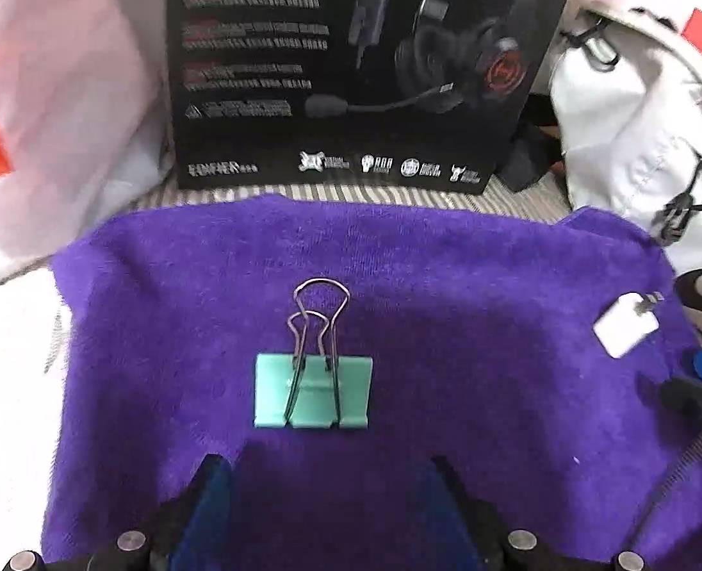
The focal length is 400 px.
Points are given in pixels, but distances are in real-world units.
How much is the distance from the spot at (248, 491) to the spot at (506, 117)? 25.1 cm
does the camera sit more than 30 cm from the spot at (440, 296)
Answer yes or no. no
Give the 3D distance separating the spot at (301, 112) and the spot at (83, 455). 19.0 cm
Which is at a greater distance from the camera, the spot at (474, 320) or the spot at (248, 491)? the spot at (474, 320)
